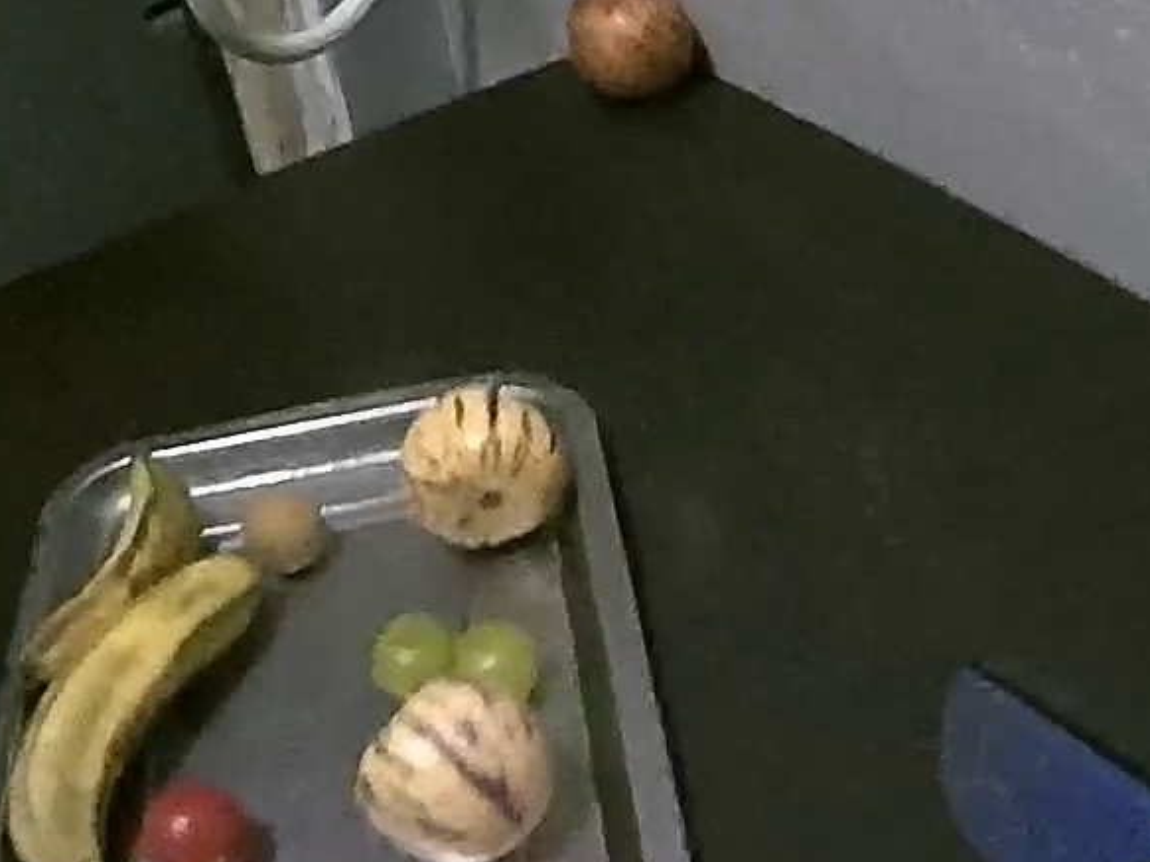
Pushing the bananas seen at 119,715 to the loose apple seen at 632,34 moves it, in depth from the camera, farther
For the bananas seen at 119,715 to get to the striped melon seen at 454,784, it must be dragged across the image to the right.
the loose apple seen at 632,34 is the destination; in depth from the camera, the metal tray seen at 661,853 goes farther
